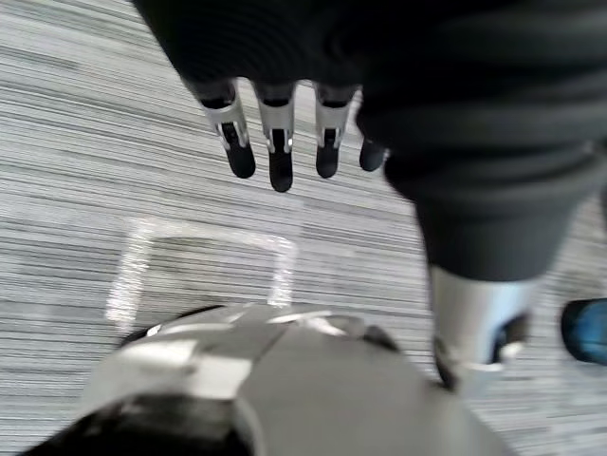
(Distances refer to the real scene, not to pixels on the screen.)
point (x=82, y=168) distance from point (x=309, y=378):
54.8 cm
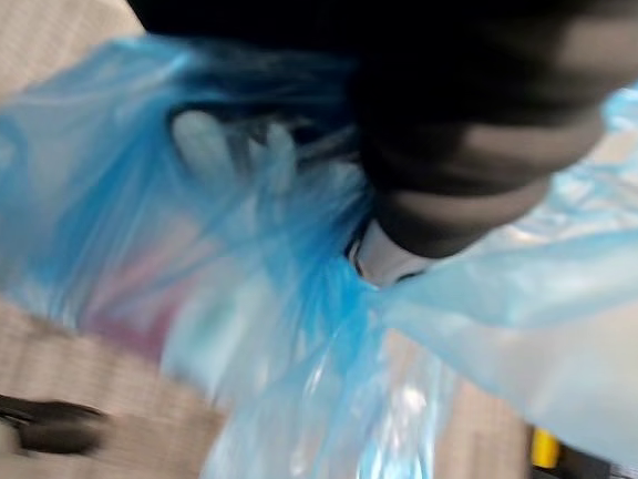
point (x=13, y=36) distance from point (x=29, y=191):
54.7 cm
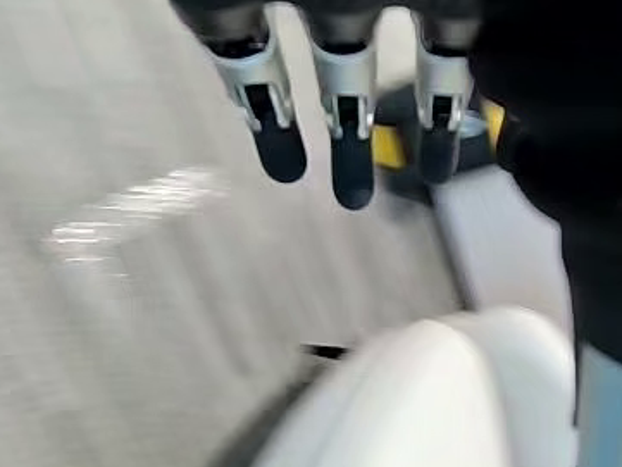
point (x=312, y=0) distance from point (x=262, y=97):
9.7 cm
